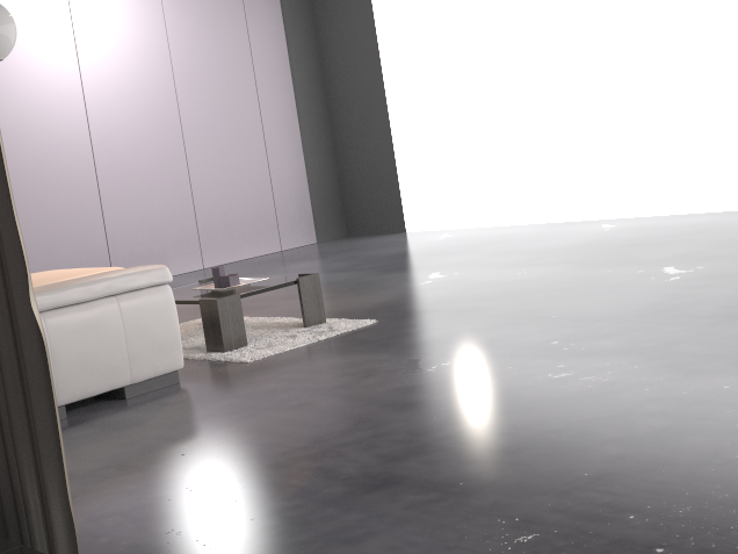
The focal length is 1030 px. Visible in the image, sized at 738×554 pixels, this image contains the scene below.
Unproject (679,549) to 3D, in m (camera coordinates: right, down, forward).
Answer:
(0.63, 0.55, 2.19)

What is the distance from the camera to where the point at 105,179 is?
902cm

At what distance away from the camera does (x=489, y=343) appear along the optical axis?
177 inches

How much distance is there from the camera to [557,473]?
2.74m

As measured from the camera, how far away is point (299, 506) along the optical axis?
2745 mm

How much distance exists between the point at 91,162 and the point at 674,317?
5.94m

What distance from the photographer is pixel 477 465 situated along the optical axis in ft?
9.49

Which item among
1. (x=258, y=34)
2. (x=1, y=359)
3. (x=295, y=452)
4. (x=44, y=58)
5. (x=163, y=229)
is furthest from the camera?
(x=258, y=34)

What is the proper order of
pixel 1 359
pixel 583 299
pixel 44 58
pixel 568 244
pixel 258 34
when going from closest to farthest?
pixel 1 359, pixel 583 299, pixel 568 244, pixel 44 58, pixel 258 34

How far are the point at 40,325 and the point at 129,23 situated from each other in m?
7.83

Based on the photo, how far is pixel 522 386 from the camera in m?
3.68

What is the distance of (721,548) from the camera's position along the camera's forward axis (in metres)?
2.17

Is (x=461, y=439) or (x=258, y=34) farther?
(x=258, y=34)

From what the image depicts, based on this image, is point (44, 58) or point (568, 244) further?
point (44, 58)

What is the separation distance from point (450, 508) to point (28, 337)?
1144mm

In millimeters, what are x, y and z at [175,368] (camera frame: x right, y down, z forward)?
(-853, 404, 4532)

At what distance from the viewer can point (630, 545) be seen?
7.36ft

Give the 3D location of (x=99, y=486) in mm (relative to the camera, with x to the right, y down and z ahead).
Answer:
(-832, 643, 3174)

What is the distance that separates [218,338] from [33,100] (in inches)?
174

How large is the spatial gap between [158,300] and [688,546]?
2.78 meters

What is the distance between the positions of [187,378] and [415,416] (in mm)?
1531

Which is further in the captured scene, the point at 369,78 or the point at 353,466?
the point at 369,78

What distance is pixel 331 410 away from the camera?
371 cm
